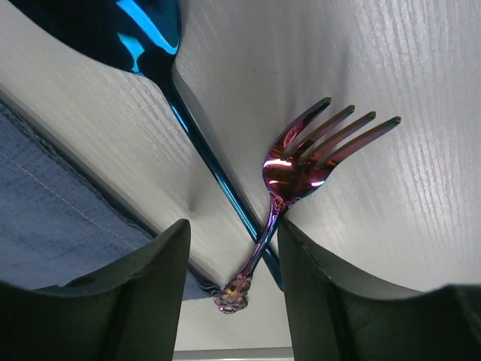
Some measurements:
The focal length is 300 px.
In a copy of this image mirrored left-to-right, is the blue spoon seen at <143, 34> to the right or left of the purple iridescent fork seen at <301, 161>? right
Which way could the blue spoon seen at <143, 34> slide in the image and risk hitting the purple iridescent fork seen at <301, 161>, left or right? right
If you read the image row by row starting at the bottom edge, which of the blue spoon seen at <143, 34> or the purple iridescent fork seen at <301, 161> comes up first? the purple iridescent fork
